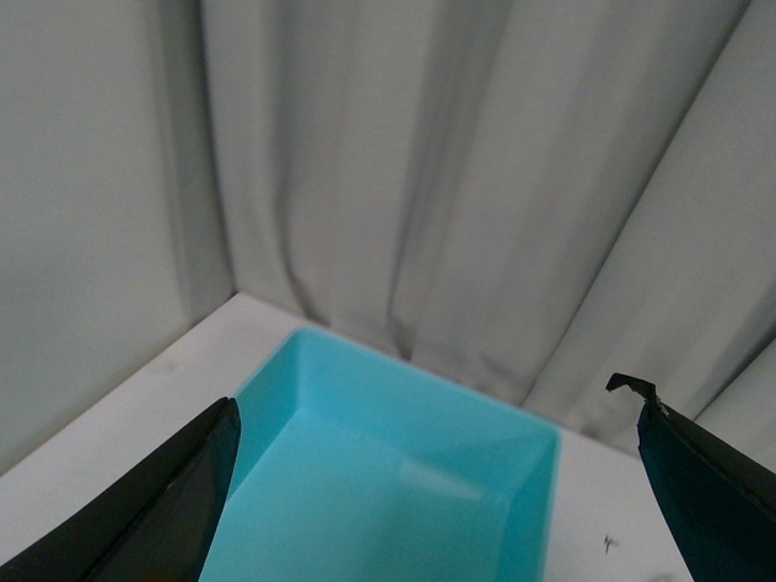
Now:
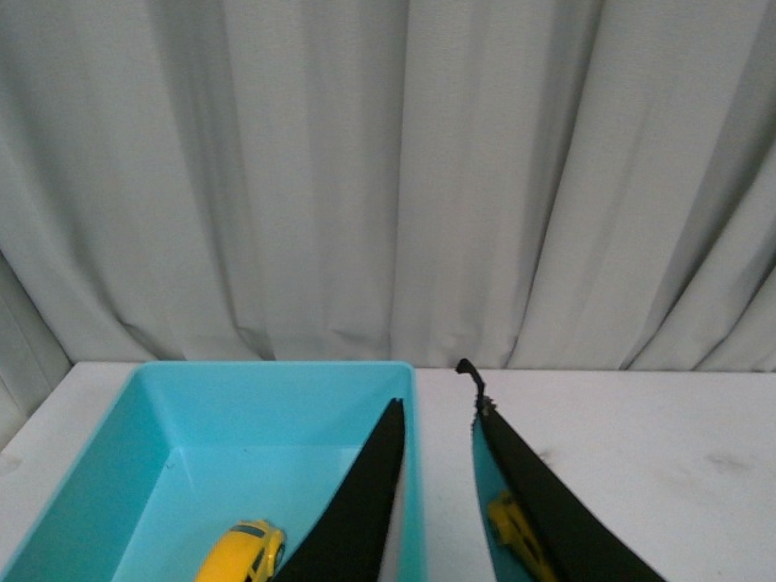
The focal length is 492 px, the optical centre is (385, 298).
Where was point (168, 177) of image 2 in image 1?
[386, 162]
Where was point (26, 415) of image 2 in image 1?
[189, 325]
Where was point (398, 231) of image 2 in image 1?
[593, 287]
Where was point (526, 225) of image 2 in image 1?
[744, 330]
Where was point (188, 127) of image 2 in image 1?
[424, 121]
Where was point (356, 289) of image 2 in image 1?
[521, 325]
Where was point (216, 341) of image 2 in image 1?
[365, 322]
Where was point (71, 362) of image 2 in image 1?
[234, 290]
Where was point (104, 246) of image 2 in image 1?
[302, 203]
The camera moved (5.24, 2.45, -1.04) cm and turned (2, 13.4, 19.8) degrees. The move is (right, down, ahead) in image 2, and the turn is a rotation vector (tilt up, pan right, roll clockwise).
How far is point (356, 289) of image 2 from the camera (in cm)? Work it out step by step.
Same point in image 1: (521, 325)
Lens distortion: small
Without the rotation = (521, 325) rotated by (-2, -13.4, -19.8) degrees = (409, 314)
Parallax in x = 409 - 356 = 53 px
Pixels from centre = 409 - 385 = 24 px
Depth = (focal length · move right - pixels from centre · move ahead) / parallax = (492 · 5.24 - 24 · (-1.04)) / 53 = (2578.08 - (-24.96)) / 53 = 2603.04 / 53 = 49.1 cm
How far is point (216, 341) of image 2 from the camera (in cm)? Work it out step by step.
Same point in image 1: (365, 322)
Lens distortion: small
Without the rotation = (365, 322) rotated by (-2, -13.4, -19.8) degrees = (262, 366)
Parallax in x = 262 - 216 = 46 px
Pixels from centre = 262 - 385 = -123 px
Depth = (focal length · move right - pixels from centre · move ahead) / parallax = (492 · 5.24 - (-123) · (-1.04)) / 46 = (2578.08 - 127.92) / 46 = 2450.16 / 46 = 53.3 cm
